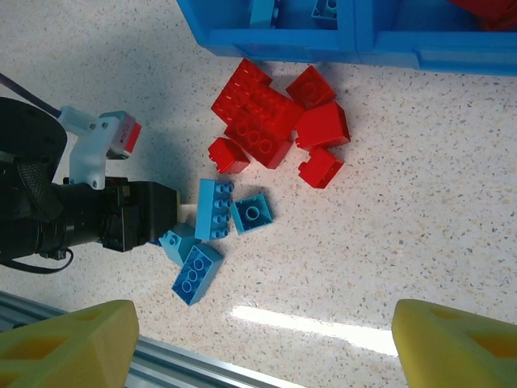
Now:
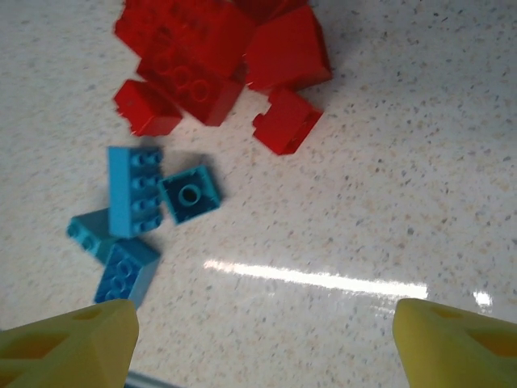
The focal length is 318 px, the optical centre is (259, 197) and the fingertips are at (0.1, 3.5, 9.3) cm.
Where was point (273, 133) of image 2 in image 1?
[311, 174]
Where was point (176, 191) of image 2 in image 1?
[244, 209]
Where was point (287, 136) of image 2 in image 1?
[320, 176]
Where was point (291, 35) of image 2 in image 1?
[325, 117]
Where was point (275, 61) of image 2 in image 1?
[315, 131]
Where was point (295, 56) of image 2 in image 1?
[327, 129]
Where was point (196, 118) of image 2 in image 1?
[260, 163]
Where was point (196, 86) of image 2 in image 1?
[263, 143]
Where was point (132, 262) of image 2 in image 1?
[205, 260]
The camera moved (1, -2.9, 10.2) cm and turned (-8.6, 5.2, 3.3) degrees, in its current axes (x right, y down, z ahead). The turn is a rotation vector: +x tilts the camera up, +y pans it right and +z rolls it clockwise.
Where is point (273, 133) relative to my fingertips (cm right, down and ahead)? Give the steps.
Match in image 1: (311, 174)
Lens distortion: small
Without the rotation = (311, 174) rotated by (8.6, -5.2, -3.3) degrees = (280, 123)
Disparity in y = 123 - 133 = -10 px
Pixels from centre = 123 - 197 = -74 px
Depth = (focal length * move down - pixels from centre * move ahead) / disparity = (318 * (-2.9) - (-74) * 10.2) / (-10) = (-922.2 - (-754.8)) / (-10) = -167.4 / (-10) = 16.7 cm
Right of the camera = (x - centre x) * depth / focal length = (273 - 259) * 16.7 / 318 = 0.7 cm
Down from the camera = (y - centre y) * depth / focal length = (133 - 197) * 16.7 / 318 = -3.4 cm
Offset = (right, down, depth) - fingertips = (0.7, -3.4, 16.7) - (0.1, 3.5, 9.3) = (0.6, -6.9, 7.4) cm
Between the fingers? no
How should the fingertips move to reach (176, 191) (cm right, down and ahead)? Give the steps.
Match in image 1: (244, 209)
Lens distortion: small
Without the rotation = (244, 209) rotated by (8.6, -5.2, -3.3) degrees = (214, 163)
Disparity in x = 214 - 176 = 38 px
Pixels from centre = 214 - 259 = -45 px
Depth = (focal length * move right - pixels from centre * move ahead) / disparity = (318 * 1 - (-45) * 10.2) / 38 = (318 - (-459)) / 38 = 777 / 38 = 20.4 cm
Right of the camera = (x - centre x) * depth / focal length = (176 - 259) * 20.4 / 318 = -5.3 cm
Down from the camera = (y - centre y) * depth / focal length = (191 - 197) * 20.4 / 318 = -0.4 cm
Offset = (right, down, depth) - fingertips = (-5.3, -0.4, 20.4) - (0.1, 3.5, 9.3) = (-5.4, -3.9, 11.1) cm
Between the fingers? no
